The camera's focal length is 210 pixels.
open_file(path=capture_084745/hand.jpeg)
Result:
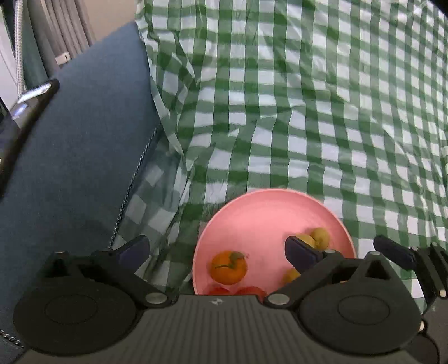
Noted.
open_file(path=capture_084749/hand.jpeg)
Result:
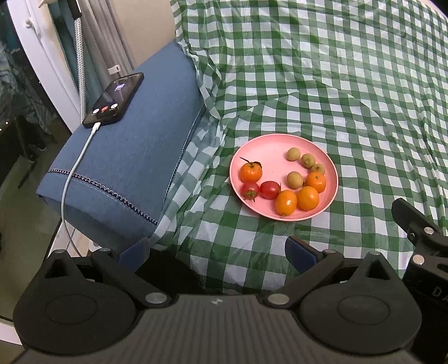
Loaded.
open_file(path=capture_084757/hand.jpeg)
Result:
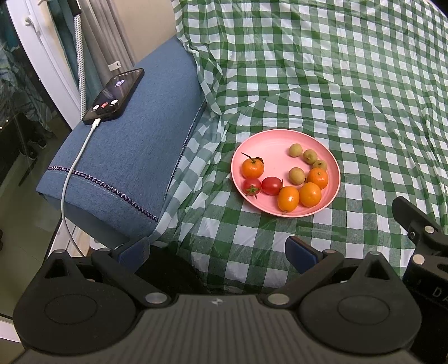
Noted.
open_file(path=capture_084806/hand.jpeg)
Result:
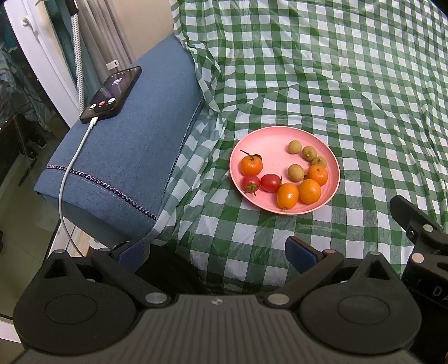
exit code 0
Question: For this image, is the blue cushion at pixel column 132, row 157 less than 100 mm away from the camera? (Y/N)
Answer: N.

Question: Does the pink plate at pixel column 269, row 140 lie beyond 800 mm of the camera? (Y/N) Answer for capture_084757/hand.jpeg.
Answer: N.

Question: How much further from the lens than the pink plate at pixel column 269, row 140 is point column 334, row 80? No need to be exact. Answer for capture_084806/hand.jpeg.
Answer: by 60 mm

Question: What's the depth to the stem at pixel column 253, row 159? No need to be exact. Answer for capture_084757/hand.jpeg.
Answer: 353 mm or so.

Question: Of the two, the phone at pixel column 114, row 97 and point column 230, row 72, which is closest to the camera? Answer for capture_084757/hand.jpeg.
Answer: The phone at pixel column 114, row 97 is closer to the camera.

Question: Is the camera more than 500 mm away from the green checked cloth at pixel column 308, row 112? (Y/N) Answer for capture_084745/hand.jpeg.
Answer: N.

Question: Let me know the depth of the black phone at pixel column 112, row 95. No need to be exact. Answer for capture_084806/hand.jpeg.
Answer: About 292 mm from the camera.

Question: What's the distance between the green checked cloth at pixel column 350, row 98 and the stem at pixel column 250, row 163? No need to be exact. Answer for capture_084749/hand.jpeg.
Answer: ~389 mm

